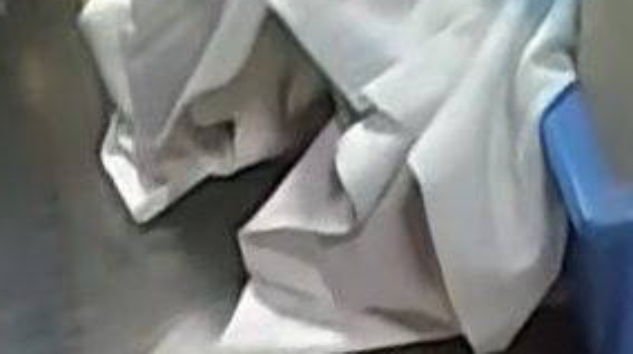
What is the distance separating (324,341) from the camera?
42.8cm

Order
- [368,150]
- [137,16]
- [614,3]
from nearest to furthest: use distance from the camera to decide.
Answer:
[614,3], [368,150], [137,16]

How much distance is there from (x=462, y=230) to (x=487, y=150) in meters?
0.020

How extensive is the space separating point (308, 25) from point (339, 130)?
0.029 metres

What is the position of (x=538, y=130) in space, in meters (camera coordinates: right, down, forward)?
(0.052, -0.011, 0.367)

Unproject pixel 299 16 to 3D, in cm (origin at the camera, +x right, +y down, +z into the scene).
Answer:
(-0.4, -4.2, 41.5)

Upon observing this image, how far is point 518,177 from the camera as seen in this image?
36.6cm

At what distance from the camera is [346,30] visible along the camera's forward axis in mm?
410

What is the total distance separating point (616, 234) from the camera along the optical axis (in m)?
0.338

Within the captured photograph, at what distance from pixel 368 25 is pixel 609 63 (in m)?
0.071

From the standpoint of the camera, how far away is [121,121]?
0.487 metres

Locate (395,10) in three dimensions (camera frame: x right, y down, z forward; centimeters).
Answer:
(2.1, -4.4, 41.0)

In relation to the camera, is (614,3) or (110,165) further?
(110,165)

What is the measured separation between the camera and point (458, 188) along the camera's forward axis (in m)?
0.356

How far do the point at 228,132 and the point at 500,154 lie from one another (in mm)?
138

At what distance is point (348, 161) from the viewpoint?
40.1 centimetres

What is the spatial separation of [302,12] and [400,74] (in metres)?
0.037

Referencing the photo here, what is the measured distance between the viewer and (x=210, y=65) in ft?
1.431

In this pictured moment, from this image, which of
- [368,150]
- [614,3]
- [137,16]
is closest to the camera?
[614,3]

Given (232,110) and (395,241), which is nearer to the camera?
(395,241)

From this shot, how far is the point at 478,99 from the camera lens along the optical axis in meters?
0.368

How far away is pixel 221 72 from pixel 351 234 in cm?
6.5

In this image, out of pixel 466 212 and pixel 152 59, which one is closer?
pixel 466 212
